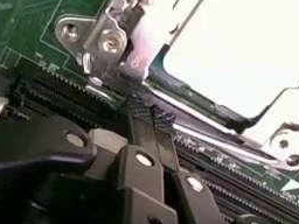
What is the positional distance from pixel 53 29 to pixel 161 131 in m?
0.047

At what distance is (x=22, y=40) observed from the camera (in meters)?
0.148

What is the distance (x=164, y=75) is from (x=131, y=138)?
28 mm

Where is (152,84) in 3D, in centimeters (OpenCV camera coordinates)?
(0.1, -0.9, 15.3)

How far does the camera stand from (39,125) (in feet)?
0.358

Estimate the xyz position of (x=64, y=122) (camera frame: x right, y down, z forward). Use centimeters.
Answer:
(-2.2, 0.3, 11.7)

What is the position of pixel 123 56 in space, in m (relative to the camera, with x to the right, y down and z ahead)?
(-0.009, -0.017, 0.148)

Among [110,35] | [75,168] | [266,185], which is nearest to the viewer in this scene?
[75,168]

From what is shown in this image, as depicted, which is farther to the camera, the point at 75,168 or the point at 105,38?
the point at 105,38

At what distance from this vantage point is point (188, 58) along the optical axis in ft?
0.480

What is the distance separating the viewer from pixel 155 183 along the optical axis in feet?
0.360

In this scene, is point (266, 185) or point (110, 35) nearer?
point (110, 35)

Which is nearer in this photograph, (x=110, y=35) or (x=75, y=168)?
(x=75, y=168)

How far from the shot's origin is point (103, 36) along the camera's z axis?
5.66 inches

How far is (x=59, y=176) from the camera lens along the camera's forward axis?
0.103 m

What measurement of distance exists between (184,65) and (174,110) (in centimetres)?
1.9

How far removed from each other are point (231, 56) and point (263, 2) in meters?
0.018

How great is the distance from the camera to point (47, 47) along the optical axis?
0.150 meters

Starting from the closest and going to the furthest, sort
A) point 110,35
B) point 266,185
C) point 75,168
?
1. point 75,168
2. point 110,35
3. point 266,185

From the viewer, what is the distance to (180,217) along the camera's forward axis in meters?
0.109

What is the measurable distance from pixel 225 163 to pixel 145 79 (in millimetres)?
48

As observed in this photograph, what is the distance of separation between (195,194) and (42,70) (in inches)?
2.64

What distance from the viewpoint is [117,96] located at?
0.159m
